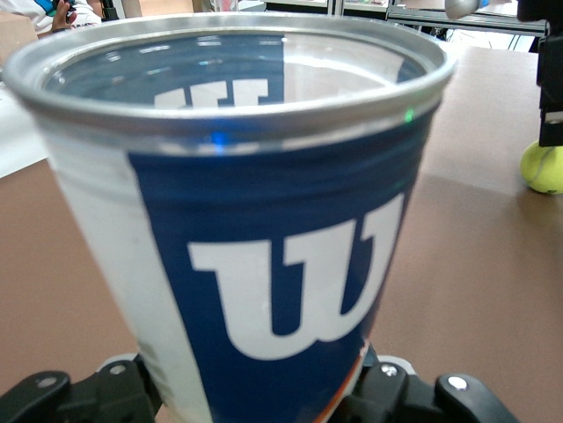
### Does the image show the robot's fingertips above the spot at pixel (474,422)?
Yes.

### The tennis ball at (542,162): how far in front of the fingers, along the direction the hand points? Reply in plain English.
The axial distance from the jaws to the tennis ball at (542,162) is 8.2 in.

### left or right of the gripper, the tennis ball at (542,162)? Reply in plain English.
Relative to the gripper, the tennis ball at (542,162) is on the right.

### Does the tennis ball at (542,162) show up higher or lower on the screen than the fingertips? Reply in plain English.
The tennis ball at (542,162) is higher in the frame.

